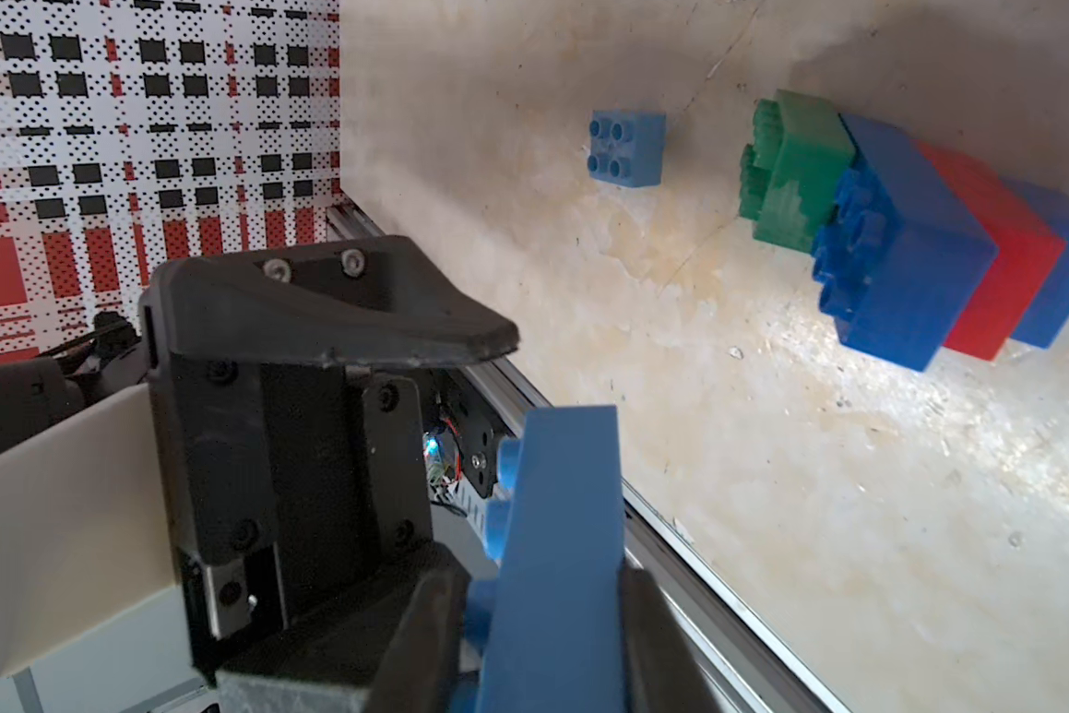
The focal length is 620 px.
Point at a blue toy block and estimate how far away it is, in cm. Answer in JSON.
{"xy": [904, 250], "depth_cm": 13.9}
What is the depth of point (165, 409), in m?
0.146
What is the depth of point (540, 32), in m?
0.365
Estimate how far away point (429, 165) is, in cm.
51.0
